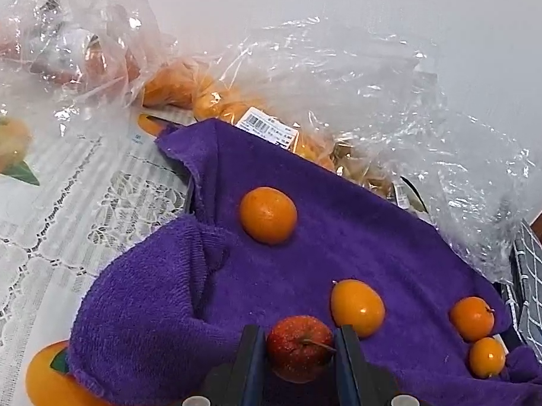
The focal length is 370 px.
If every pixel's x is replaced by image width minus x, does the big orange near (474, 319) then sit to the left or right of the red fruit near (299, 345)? left
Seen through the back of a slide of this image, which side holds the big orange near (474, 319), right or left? left
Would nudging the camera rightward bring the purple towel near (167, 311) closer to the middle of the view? no
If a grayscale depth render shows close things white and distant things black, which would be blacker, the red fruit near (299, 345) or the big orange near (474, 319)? the big orange
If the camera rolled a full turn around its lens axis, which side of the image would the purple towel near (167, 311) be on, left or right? left
